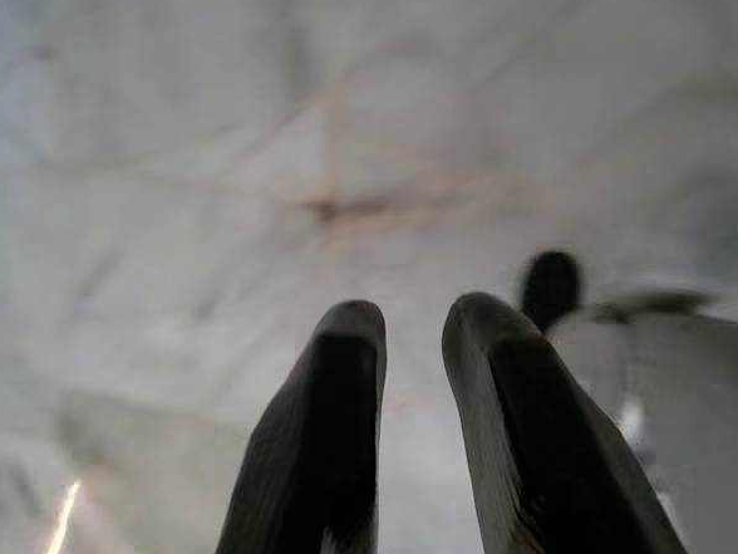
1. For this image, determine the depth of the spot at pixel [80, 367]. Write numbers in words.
seventy-nine centimetres
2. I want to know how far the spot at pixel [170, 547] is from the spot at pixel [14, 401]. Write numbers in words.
thirty-four centimetres
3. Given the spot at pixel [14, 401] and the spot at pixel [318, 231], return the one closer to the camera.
the spot at pixel [318, 231]
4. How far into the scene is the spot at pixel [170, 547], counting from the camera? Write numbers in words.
seventy-seven centimetres
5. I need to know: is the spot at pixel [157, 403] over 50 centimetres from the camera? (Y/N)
Y
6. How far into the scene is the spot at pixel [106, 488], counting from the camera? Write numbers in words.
seventy-nine centimetres
